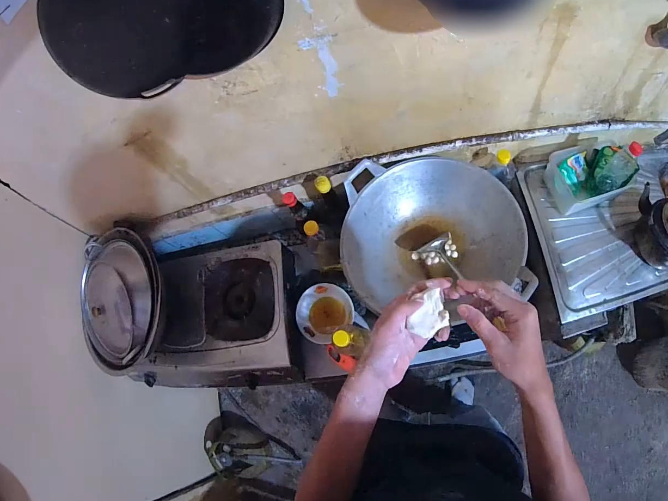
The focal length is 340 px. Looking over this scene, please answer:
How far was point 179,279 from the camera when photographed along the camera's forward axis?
0.905 metres

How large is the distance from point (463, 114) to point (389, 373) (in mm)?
538

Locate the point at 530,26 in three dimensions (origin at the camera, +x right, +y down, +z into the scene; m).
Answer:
(0.299, -0.376, 0.389)

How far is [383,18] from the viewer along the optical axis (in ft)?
1.363

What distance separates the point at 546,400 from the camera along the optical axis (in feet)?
0.955

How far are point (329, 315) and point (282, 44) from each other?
65.8 centimetres

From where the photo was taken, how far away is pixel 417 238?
2.552ft

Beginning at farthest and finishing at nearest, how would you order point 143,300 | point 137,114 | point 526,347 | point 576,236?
point 143,300
point 576,236
point 137,114
point 526,347

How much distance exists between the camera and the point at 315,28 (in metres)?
0.432

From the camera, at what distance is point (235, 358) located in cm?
83.3

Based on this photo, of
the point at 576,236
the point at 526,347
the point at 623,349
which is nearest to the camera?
the point at 526,347

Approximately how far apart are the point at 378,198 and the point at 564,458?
0.633 metres

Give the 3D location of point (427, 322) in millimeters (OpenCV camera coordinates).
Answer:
(108, 85, 377)

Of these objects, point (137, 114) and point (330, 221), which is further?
point (330, 221)

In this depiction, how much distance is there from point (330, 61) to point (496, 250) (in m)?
0.512

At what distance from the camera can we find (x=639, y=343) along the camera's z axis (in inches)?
41.52

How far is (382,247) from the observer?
75.3 cm

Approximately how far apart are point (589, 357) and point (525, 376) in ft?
4.324

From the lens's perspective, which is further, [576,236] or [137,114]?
[576,236]

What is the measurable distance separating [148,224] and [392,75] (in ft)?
2.544

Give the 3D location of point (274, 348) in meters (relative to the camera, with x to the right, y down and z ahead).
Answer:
(-0.159, 0.243, 0.820)

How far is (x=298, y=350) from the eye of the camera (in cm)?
87.9
